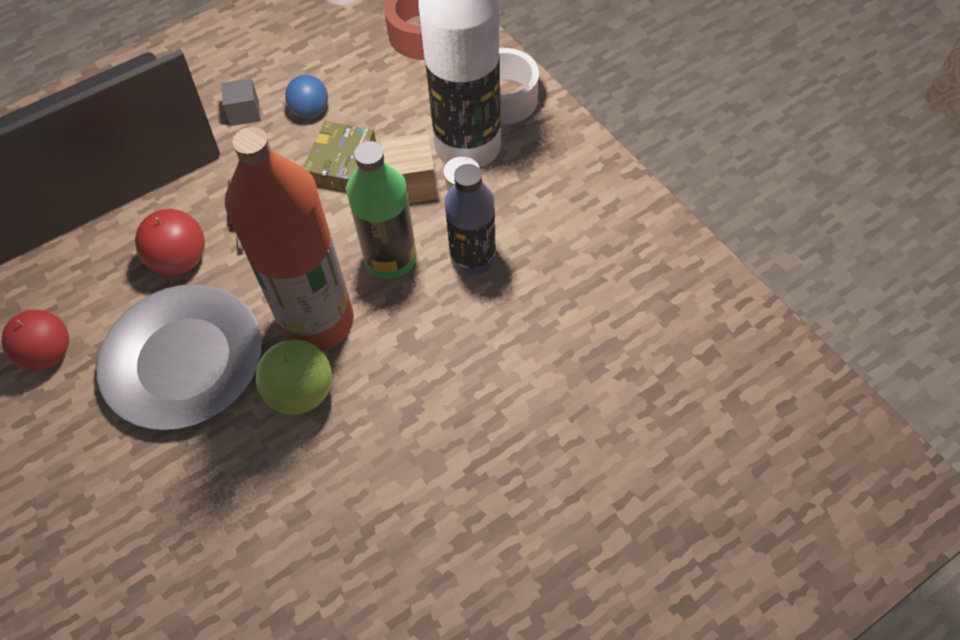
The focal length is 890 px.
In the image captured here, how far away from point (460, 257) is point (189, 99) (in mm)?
367

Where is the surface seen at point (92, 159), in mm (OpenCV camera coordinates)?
(-450, -186, 1035)

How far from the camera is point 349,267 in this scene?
1084 millimetres

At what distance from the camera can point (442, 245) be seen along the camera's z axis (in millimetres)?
1096

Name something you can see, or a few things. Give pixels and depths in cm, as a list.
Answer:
- cube (412, 164): 108.6 cm
- box (336, 154): 113.7 cm

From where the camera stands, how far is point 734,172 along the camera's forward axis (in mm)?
2077

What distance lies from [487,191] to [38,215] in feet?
1.78

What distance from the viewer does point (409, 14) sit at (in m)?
1.29

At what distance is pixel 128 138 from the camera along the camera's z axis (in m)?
1.04

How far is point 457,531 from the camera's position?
0.92 metres

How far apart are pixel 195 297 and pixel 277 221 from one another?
0.28 meters

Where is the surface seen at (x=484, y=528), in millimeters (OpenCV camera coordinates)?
(5, 215, 917)

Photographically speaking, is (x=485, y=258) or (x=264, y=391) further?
(x=485, y=258)

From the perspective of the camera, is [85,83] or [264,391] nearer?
[264,391]

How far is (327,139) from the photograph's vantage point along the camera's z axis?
1.15 metres

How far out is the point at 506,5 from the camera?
2385 mm

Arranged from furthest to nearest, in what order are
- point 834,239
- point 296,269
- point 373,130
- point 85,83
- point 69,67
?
point 69,67, point 834,239, point 85,83, point 373,130, point 296,269

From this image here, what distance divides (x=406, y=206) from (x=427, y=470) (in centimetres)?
29.1
